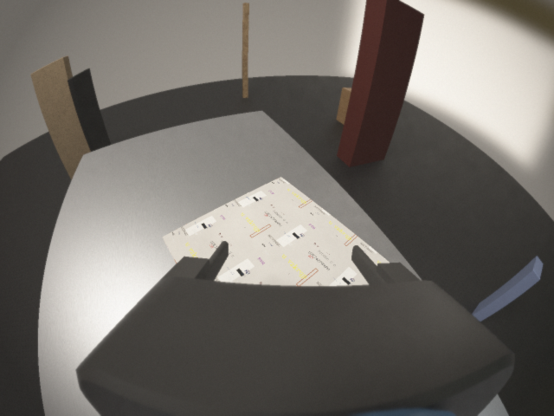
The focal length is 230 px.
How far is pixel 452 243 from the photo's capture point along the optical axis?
1.334 m

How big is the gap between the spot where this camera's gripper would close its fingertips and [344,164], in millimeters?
1906

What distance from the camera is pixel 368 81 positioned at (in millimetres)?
1373

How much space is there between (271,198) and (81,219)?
16.00 inches

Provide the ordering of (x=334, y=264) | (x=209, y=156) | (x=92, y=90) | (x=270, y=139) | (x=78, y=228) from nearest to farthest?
(x=334, y=264) < (x=78, y=228) < (x=209, y=156) < (x=270, y=139) < (x=92, y=90)

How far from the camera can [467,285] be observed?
1.076 metres

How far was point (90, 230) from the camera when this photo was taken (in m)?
0.332

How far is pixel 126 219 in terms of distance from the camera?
14.13 inches

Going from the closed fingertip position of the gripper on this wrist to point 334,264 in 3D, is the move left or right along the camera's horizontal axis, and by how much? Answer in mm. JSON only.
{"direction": "right", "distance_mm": 48}

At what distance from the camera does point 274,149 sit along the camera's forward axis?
54.4cm

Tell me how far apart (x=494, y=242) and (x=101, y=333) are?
8.109ft

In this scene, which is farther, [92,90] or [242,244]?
[92,90]

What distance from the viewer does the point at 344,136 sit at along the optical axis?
5.982ft

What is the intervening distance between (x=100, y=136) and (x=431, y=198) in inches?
114.19

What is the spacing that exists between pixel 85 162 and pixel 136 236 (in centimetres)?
40.8

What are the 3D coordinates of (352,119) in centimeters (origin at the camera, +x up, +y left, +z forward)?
(71.9, -61.3, 166.5)

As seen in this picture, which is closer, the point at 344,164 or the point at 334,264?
the point at 334,264

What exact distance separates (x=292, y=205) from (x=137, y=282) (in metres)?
0.252

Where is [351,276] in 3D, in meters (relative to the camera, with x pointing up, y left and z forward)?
(-0.069, -0.074, 0.210)

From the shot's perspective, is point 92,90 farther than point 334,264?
Yes

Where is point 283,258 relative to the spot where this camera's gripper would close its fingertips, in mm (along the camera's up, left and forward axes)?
(-18, 4, 54)

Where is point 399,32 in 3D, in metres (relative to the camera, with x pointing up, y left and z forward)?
(1.253, -0.876, 1.103)

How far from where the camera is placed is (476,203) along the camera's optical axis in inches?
67.00

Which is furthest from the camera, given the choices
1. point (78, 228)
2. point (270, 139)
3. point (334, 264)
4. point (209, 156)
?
point (270, 139)

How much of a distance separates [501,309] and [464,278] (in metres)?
0.440

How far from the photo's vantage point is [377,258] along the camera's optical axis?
22.6cm
